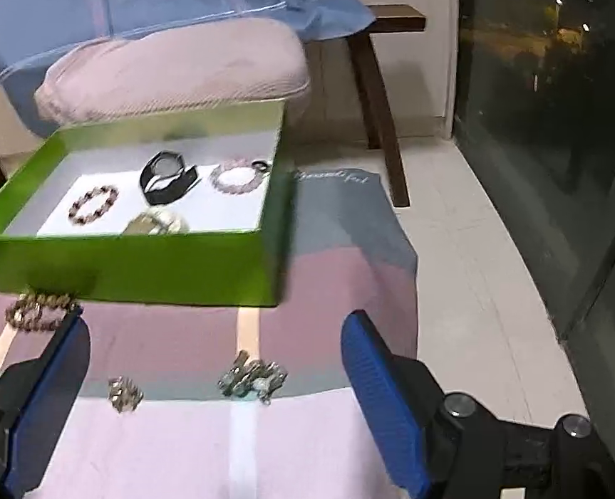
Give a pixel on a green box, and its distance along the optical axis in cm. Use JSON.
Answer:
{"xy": [140, 272], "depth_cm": 29.7}

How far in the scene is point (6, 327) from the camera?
307 millimetres

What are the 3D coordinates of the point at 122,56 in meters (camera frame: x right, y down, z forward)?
(-0.282, -0.302, 0.593)

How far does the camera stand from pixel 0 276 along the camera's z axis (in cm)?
31.9

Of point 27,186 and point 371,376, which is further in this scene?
point 27,186

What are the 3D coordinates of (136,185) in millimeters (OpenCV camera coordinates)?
(-185, -69, 449)

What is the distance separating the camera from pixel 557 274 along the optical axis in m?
0.789

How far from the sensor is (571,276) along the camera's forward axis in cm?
73.5

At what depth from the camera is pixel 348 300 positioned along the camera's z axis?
31.3 centimetres

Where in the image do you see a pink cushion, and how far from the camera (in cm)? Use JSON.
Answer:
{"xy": [176, 72], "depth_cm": 50.6}

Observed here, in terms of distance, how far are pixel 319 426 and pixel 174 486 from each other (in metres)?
0.091

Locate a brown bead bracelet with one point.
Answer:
(40, 311)

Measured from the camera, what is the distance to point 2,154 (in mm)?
1236

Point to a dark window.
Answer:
(564, 65)

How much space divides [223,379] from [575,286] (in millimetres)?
722

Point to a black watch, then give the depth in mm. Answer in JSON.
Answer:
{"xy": [167, 177], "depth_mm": 446}

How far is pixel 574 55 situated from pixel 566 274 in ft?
1.328

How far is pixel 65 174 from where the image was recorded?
451mm

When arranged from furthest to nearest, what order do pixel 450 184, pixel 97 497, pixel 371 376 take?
1. pixel 450 184
2. pixel 97 497
3. pixel 371 376

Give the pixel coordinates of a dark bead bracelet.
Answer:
[92, 204]

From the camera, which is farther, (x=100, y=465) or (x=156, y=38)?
(x=156, y=38)

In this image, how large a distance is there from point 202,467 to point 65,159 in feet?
1.289

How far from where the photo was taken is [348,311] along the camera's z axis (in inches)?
11.99
